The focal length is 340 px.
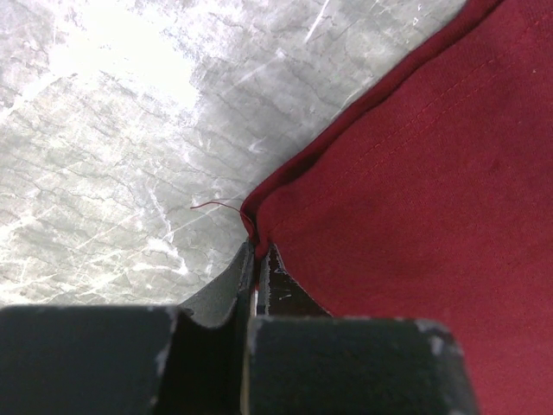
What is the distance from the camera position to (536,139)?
0.130 meters

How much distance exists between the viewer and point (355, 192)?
13.7cm

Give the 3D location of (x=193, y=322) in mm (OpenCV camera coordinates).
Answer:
(-10, 13, 40)

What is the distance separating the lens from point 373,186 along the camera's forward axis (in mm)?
136

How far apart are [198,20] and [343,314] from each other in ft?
0.484

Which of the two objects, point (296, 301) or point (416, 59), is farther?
point (416, 59)

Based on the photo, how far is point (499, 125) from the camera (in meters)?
0.126

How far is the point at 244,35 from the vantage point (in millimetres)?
107

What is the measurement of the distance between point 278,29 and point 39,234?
0.423ft

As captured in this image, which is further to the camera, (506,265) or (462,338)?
(462,338)

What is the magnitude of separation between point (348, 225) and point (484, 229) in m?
0.064

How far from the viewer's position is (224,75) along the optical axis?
0.113 m

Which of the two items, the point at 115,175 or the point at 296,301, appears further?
the point at 115,175

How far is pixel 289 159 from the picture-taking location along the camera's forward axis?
13.1 centimetres

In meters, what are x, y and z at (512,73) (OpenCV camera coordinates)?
(0.082, -0.047, 0.116)

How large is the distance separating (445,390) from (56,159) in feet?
0.466

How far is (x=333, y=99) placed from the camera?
4.69 inches

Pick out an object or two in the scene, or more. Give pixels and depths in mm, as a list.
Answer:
- dark maroon cloth t-shirt (415, 217): 146 mm
- grey marbled tabletop (112, 53): 108 mm
